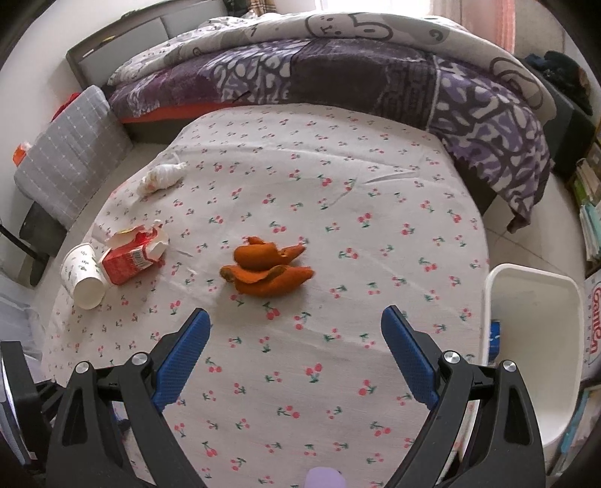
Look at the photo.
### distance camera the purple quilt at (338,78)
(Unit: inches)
Around 12.8 inches

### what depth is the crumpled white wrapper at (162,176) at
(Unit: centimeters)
Around 28.9 centimeters

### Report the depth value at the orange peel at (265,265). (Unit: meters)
Around 0.199 meters

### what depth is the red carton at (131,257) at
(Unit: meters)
Around 0.211 meters

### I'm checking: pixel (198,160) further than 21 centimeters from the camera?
Yes

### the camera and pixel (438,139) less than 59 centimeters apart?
Yes

